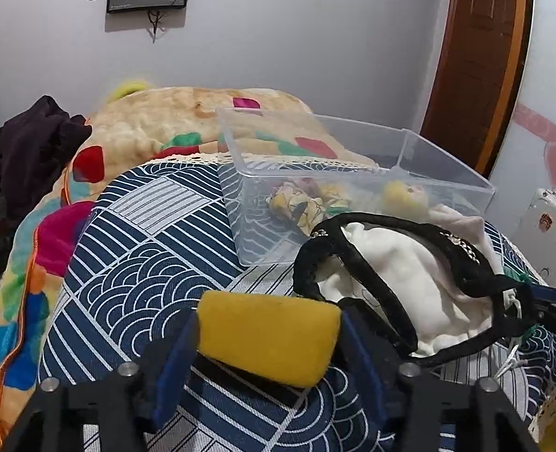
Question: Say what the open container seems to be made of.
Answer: It seems to be made of clear plastic.

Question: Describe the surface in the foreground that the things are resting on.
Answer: A dark blue and white patterned cloth

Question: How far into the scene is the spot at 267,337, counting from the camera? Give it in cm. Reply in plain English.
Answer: Estimated at 11.0 centimeters.

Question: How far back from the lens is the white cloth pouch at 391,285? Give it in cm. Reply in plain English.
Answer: Somewhere near 14.7 centimeters.

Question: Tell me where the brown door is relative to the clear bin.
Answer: Behind it, to the right

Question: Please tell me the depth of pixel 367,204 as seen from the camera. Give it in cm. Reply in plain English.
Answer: Approximately 18.2 centimeters.

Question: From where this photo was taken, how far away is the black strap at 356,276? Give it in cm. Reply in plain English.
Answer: I'd estimate 14.5 centimeters.

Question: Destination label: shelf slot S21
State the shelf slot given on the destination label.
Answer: Slot S21

